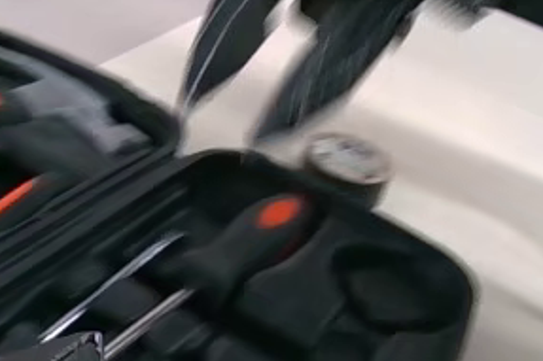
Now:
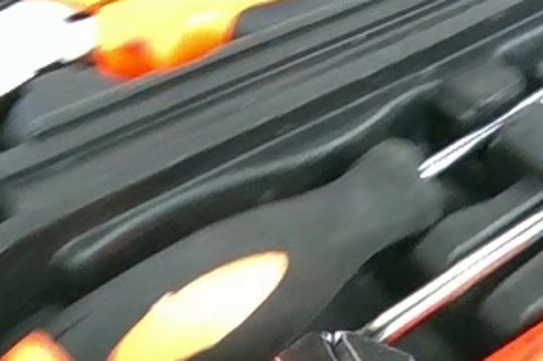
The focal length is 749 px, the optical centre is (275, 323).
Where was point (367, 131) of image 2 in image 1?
[13, 315]
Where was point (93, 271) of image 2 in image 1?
out of view
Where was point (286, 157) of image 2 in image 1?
out of view
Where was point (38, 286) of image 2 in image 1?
out of view
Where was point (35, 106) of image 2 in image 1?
out of view
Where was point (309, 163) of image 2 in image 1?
out of view
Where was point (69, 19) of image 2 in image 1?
out of view
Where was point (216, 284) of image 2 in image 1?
out of view
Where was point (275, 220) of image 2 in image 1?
out of view
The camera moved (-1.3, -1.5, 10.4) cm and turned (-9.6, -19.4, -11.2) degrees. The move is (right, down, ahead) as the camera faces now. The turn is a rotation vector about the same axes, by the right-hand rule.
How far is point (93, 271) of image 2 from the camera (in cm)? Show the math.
Match in image 1: out of view, so can't triangulate
Estimated depth ≈ 11.6 cm
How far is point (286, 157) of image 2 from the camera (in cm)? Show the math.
Match in image 1: out of view, so can't triangulate
Estimated depth ≈ 13.4 cm
